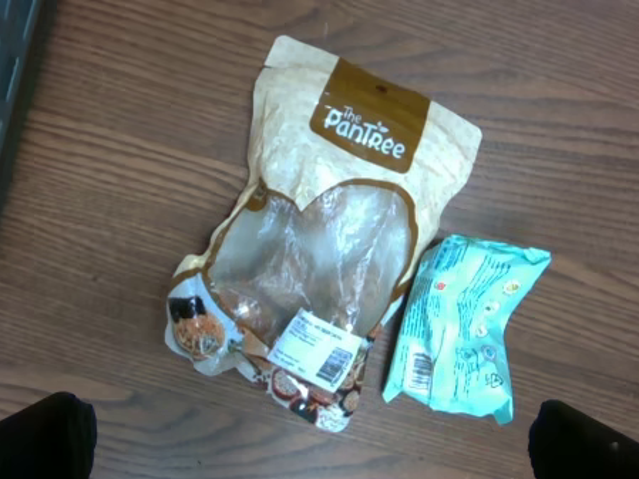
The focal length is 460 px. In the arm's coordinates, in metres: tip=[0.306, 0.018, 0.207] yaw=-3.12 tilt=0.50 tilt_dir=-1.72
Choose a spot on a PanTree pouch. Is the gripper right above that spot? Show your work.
PanTree pouch: at (283, 297)
Where the gripper would land: (277, 324)
Gap right in the picture ~ 0.003 m
Gap up in the picture ~ 0.016 m
Picture right, in the arm's axes = (cos(yaw), sin(yaw)) = (cos(-3.12), sin(-3.12)) = (-1.000, -0.022)
Picture up, in the arm's axes = (-sin(yaw), cos(yaw)) = (0.022, -1.000)
Move = gap right * picture right + gap up * picture up = 0.003 * (-1.000, -0.022) + 0.016 * (0.022, -1.000) = (-0.003, -0.016) m
Goal = tip + move = (0.306, 0.018) + (-0.003, -0.016) = (0.303, 0.002) m
Distance to move = sqrt((-0.003)**2 + (-0.016)**2) = 0.016 m
Lined up (within 0.02 m)? 0.016 < 0.02, so yes
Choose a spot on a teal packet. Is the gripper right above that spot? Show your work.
Teal packet: at (476, 277)
Where the gripper would land: (277, 324)
Gap right in the picture ~ 0.123 m
Gap up in the picture ~ 0.029 m
Picture right, in the arm's axes = (cos(yaw), sin(yaw)) = (cos(-3.12), sin(-3.12)) = (-1.000, -0.022)
Picture up, in the arm's axes = (-sin(yaw), cos(yaw)) = (0.022, -1.000)
Move = gap right * picture right + gap up * picture up = 0.123 * (-1.000, -0.022) + 0.029 * (0.022, -1.000) = (-0.122, -0.032) m
Goal = tip + move = (0.306, 0.018) + (-0.122, -0.032) = (0.184, -0.014) m
Distance to move = sqrt((-0.122)**2 + (-0.032)**2) = 0.126 m
Lined up (within 0.02 m)? 0.126 >= 0.02, so no
